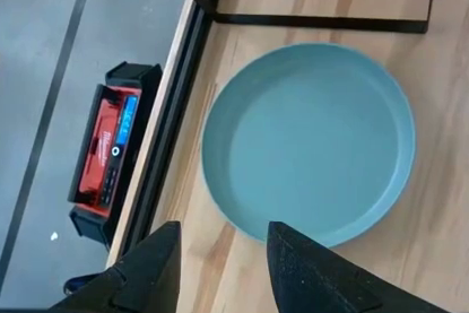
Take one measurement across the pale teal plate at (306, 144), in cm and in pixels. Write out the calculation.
Real size ≈ 18.6 cm
Edge pixels: (202, 136), (414, 151)
Size in the image = sqrt((414 - 202)^2 + (151 - 136)^2) = 213 px
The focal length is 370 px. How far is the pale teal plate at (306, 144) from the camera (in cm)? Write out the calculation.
Distance from the camera = focal length * real size / size in the image = 370 * 18.6 / 213 = 32.3 cm
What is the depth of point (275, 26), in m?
0.369
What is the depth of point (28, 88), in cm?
193.3
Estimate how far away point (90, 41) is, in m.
1.753
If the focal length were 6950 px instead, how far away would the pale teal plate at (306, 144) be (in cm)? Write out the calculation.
Distance from the camera = focal length * real size / size in the image = 6950 * 18.6 / 213 = 606.9 cm
